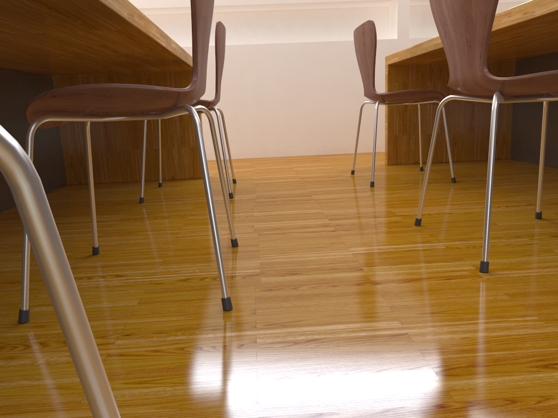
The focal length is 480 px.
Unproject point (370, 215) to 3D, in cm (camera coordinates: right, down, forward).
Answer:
(30, 2, 156)

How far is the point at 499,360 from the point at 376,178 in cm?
171

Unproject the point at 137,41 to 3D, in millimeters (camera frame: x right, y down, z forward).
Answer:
(-405, -482, 1385)

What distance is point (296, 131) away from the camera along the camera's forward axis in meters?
3.50

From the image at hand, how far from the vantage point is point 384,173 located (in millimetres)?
2474

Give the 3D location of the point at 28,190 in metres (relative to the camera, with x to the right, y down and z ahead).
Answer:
(-0.10, -0.01, 0.20)

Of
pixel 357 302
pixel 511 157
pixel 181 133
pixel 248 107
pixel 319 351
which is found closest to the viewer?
pixel 319 351

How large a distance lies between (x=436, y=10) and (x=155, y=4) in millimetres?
2561

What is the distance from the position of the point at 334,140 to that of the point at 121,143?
5.25 ft

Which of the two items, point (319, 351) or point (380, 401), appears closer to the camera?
point (380, 401)

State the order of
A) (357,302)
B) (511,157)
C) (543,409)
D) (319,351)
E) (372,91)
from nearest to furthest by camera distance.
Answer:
(543,409) < (319,351) < (357,302) < (372,91) < (511,157)

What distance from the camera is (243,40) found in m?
3.56

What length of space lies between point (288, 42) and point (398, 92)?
178 centimetres

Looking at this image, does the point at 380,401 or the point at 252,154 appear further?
the point at 252,154

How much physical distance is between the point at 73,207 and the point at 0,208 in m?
0.27

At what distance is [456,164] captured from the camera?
2.69 meters

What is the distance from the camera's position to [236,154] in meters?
3.51

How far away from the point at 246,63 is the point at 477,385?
121 inches

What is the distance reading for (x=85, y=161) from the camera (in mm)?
2527

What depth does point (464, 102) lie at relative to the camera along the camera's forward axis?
273 centimetres

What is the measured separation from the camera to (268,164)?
3076mm

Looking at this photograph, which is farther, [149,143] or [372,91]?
[149,143]

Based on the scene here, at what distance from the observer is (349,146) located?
355cm
